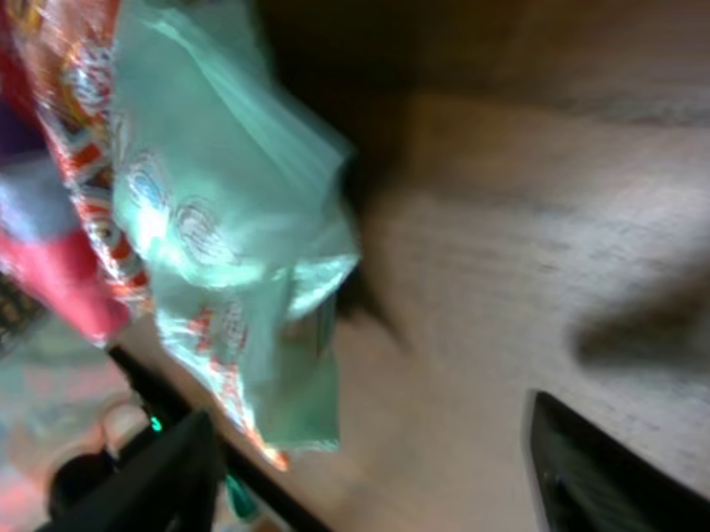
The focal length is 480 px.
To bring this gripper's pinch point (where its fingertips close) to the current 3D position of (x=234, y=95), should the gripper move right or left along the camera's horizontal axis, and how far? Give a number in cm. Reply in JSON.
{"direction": "left", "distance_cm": 2.3}

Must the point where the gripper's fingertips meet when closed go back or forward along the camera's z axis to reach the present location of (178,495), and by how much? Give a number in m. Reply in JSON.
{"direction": "back", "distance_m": 0.018}

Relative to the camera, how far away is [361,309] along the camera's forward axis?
5.66 inches

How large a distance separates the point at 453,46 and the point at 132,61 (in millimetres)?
63

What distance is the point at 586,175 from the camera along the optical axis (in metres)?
0.072

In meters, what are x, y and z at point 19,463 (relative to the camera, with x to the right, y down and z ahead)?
(-0.724, 0.428, 1.037)

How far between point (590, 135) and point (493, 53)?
0.060ft

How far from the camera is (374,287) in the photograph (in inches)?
5.15

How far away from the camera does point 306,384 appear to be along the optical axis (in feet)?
0.406

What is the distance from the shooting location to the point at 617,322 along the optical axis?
0.084 m

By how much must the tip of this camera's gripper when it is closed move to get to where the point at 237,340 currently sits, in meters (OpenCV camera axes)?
(-0.028, -0.017, 0.015)

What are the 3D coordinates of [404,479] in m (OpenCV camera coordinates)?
(0.022, 0.095, 0.213)

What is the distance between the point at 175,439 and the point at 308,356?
4.8 cm

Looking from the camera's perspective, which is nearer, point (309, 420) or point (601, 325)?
point (601, 325)

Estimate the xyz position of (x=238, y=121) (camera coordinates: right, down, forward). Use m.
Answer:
(-0.021, -0.027, 0.088)

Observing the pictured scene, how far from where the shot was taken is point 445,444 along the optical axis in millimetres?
162

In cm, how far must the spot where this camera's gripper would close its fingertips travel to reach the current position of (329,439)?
4.0

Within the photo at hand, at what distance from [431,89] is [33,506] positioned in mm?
1364

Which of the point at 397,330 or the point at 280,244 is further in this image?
the point at 397,330

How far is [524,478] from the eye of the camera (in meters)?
0.140

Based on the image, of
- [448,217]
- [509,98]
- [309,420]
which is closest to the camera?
[509,98]

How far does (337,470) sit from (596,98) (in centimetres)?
26.5

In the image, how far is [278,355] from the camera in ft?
0.369

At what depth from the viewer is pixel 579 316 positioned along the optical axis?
89 millimetres

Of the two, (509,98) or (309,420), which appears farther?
(309,420)

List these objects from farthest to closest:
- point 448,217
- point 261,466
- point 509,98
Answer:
point 261,466
point 448,217
point 509,98

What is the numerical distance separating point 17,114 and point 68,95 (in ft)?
0.142
